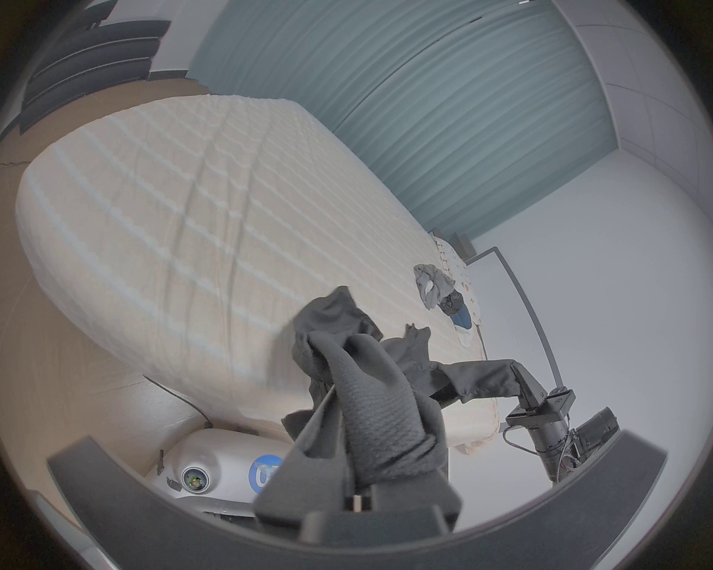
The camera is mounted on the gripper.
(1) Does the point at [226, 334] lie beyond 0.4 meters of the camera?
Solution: no
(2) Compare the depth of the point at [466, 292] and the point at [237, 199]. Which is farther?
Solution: the point at [466, 292]
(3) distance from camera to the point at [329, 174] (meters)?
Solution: 0.70 meters
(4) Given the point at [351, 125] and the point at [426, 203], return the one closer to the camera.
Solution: the point at [351, 125]
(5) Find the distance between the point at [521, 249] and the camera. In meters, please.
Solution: 1.36 meters
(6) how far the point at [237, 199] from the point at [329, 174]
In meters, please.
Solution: 0.47 meters
